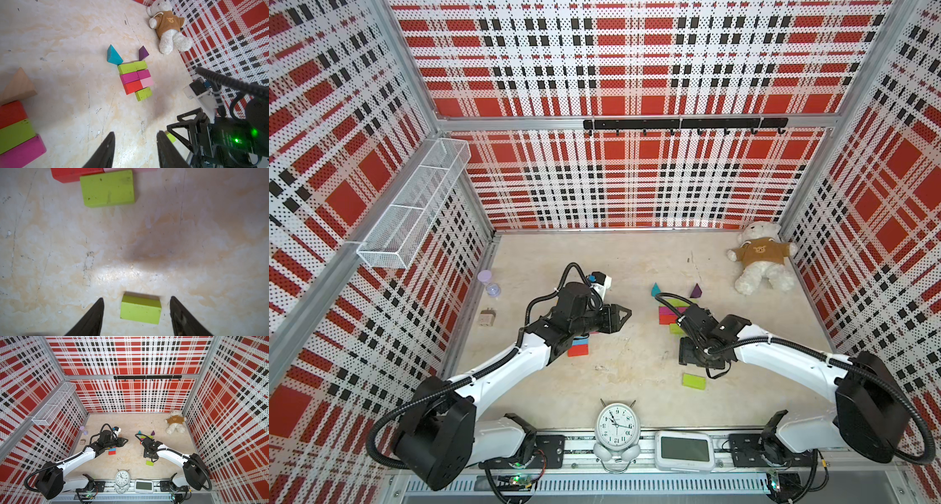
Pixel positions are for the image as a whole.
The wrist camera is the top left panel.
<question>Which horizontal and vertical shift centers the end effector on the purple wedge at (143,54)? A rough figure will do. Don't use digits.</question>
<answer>One inch right and one inch up.</answer>
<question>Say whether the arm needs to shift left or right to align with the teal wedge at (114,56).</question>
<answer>Left.</answer>
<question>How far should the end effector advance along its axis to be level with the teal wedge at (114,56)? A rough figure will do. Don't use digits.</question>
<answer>Eight inches.</answer>
